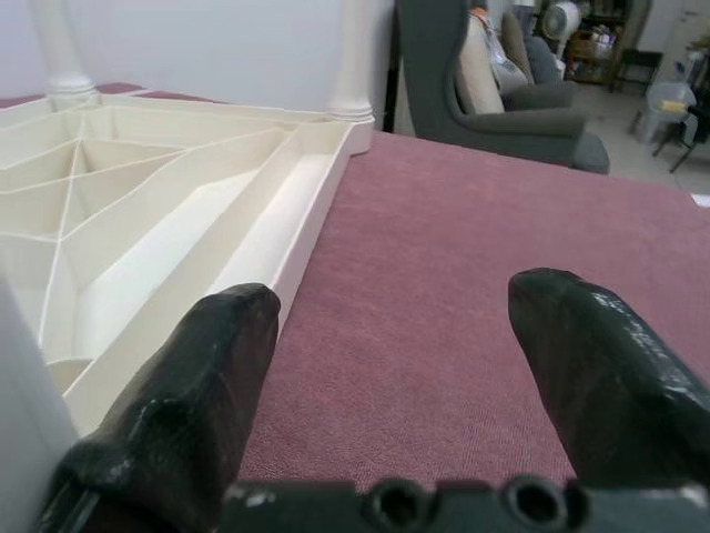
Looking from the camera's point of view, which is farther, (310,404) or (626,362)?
(310,404)

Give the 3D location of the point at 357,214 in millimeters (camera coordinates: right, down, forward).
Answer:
(1, -37, 363)

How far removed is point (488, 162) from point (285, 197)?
0.262 m

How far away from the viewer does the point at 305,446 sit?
6.95 inches

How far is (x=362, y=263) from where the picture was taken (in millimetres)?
297

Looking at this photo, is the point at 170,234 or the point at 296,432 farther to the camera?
the point at 170,234

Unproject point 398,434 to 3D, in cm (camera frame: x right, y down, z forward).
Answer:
(1.7, 7.2, 18.5)

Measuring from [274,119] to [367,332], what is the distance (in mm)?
271

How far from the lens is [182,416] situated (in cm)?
6.0

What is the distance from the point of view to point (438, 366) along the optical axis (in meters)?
0.220

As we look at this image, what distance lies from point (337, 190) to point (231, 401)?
34.3 cm

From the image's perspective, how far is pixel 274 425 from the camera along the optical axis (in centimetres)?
18.4

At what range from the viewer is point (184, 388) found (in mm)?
61

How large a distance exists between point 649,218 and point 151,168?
41.9 cm

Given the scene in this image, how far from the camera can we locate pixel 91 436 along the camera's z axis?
6.0 centimetres

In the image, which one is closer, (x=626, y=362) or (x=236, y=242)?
(x=626, y=362)

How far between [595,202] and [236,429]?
44.1 cm

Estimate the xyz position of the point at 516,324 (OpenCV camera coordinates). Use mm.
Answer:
(37, 15, 104)

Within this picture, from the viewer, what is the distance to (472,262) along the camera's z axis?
0.309 m

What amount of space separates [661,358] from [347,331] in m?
0.183

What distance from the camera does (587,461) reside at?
7.3 cm

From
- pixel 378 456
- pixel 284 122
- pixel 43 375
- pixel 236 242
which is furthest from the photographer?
pixel 284 122

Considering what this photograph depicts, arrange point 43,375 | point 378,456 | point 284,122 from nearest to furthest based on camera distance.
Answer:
point 43,375 → point 378,456 → point 284,122
